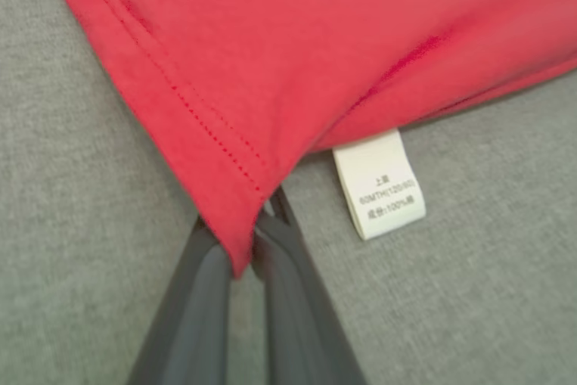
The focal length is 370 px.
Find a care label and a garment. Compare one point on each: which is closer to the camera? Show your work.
Care label: pixel (378, 184), depth ≈ 11.4 cm
Garment: pixel (281, 2), depth ≈ 14.3 cm
Comparison: 11.4 < 14.3
Answer: care label
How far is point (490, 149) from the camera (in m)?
0.140
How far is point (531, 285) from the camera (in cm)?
11.4
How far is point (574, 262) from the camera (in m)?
0.122
